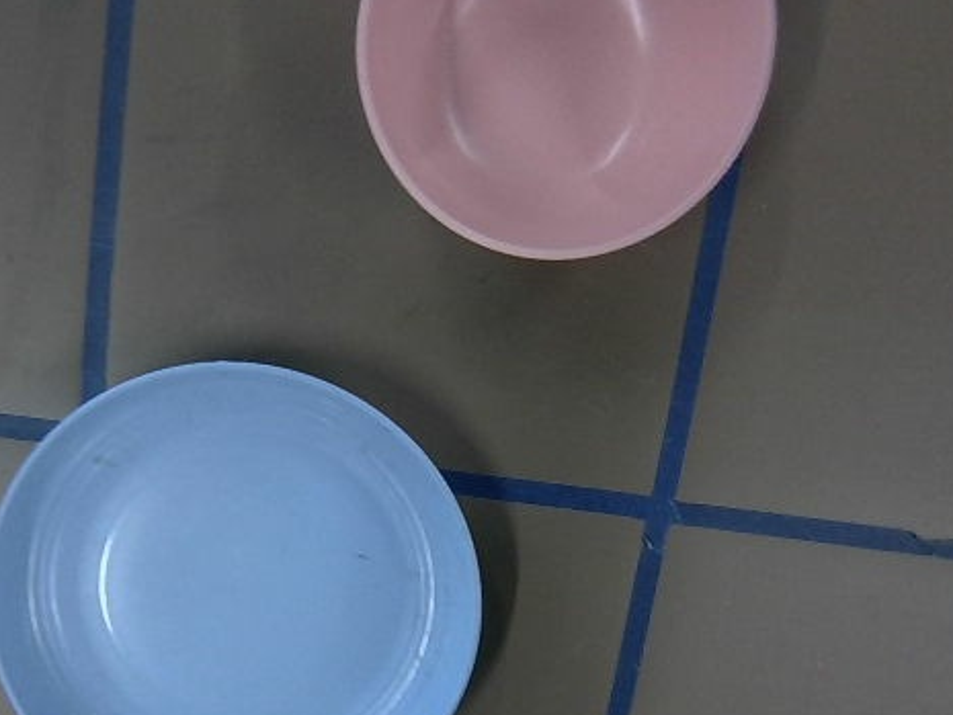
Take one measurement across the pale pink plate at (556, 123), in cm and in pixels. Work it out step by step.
Physical size ≈ 12.6 cm
Opposite edges: (371, 125), (753, 125)
Size in the image = 753 − 371 = 382 px
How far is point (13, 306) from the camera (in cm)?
38.5
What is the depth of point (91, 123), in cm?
37.0
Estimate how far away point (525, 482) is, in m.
0.395
